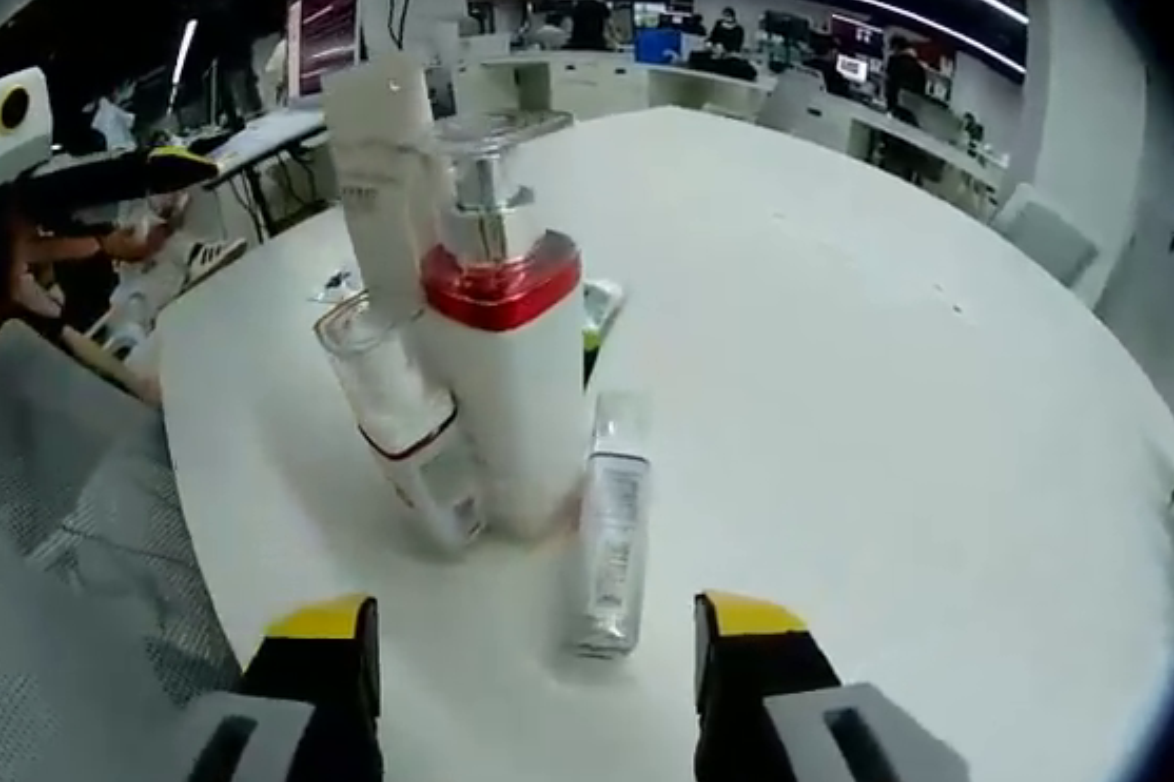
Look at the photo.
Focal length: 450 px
Q1. Straight-line distance, the monitor at (x=315, y=60) to the small bottle at (x=407, y=414)? Measure in centimetres. Return JSON.
A1. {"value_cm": 74.1}

Q2. For a two-finger grasp, how wide is the small bottle at (x=407, y=414)? Measure in centimetres. Return JSON.
A2. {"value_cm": 3.0}

Q3. farther from camera: the monitor at (x=315, y=60) or the small bottle at (x=407, y=414)? Return JSON.
A3. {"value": "monitor"}

